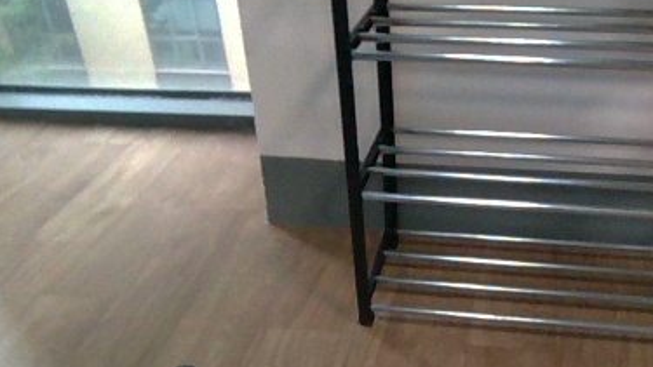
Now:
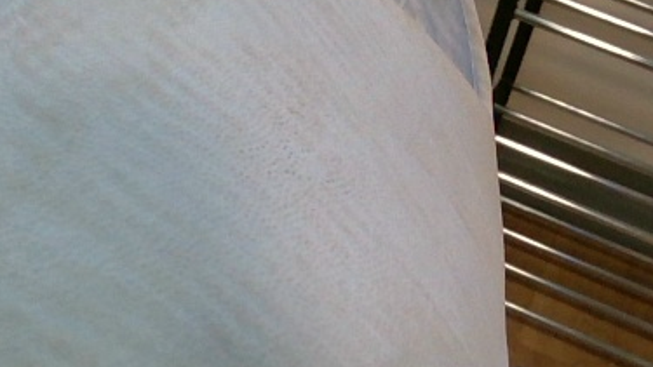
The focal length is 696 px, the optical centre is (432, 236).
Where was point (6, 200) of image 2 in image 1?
out of view
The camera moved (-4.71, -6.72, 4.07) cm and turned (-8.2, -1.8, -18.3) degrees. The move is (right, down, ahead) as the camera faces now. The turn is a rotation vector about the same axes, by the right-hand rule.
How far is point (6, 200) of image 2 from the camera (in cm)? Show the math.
Same point in image 1: out of view, so can't triangulate
Depth by eye ≈ 5.8 cm
